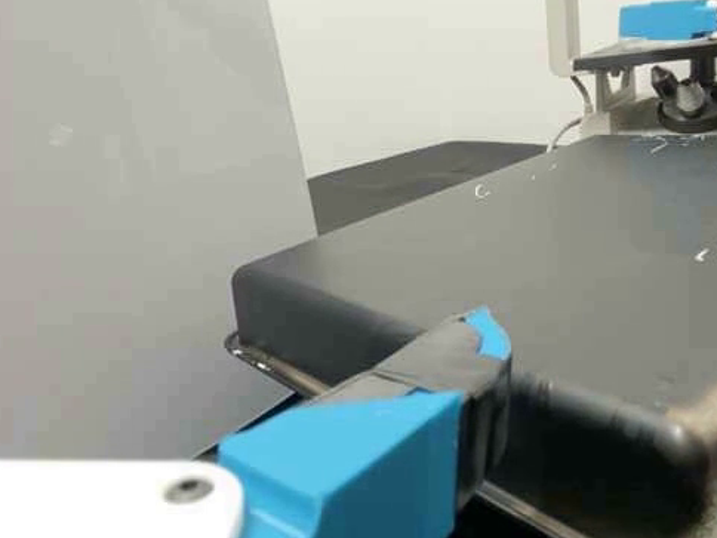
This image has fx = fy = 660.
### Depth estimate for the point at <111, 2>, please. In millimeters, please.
348

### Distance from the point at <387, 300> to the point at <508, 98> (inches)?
42.1

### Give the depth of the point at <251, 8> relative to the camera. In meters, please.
0.398

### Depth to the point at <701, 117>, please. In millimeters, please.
585

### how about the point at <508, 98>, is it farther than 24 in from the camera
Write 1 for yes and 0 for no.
1

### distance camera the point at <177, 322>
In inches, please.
15.6

